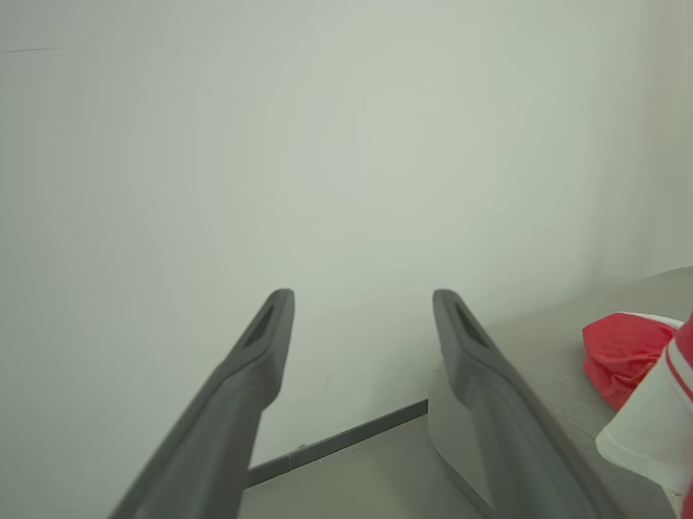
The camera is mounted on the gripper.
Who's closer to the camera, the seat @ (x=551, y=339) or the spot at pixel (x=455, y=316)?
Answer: The spot at pixel (x=455, y=316) is in front.
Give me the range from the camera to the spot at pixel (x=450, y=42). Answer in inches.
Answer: Looks like 30.7 in.
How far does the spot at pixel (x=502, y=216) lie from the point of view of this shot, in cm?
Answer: I'd say 95.9 cm.
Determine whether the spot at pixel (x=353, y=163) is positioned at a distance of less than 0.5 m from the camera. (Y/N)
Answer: N
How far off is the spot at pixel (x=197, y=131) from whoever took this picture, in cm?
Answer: I'd say 64.0 cm.
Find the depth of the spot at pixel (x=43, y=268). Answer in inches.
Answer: It's about 23.3 in away.
